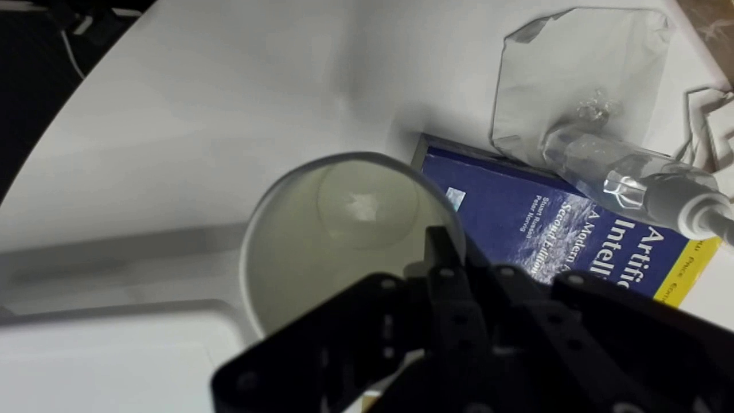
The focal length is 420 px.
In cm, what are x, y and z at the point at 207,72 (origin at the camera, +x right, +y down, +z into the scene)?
(-13.0, -10.8, 33.7)

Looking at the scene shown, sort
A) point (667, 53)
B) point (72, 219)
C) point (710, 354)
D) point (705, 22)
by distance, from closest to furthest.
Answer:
1. point (710, 354)
2. point (705, 22)
3. point (667, 53)
4. point (72, 219)

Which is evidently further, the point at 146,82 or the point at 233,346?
the point at 146,82

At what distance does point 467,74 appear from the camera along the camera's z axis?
0.338m

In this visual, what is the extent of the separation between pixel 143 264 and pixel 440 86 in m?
0.317

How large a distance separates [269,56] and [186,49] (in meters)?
0.065

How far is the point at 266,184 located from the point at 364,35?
0.150 m

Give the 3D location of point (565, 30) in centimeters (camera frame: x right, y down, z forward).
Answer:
(15.0, -13.7, 32.4)

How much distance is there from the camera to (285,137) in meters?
0.358

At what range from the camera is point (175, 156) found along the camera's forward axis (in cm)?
36.1

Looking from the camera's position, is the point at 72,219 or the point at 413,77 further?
the point at 72,219

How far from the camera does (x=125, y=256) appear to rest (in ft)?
1.299

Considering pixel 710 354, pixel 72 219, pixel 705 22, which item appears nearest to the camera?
pixel 710 354

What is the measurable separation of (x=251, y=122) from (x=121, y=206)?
0.145m

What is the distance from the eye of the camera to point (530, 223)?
0.331 metres

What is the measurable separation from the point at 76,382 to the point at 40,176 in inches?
7.44

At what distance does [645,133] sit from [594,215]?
89 mm

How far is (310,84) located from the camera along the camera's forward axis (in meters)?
0.342

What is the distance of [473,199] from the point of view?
325mm

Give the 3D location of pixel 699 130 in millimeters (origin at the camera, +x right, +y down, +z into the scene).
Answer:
(266, -62, 340)

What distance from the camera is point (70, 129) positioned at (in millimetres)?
352

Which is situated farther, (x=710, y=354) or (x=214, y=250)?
(x=214, y=250)

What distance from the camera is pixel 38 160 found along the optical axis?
36.3 centimetres
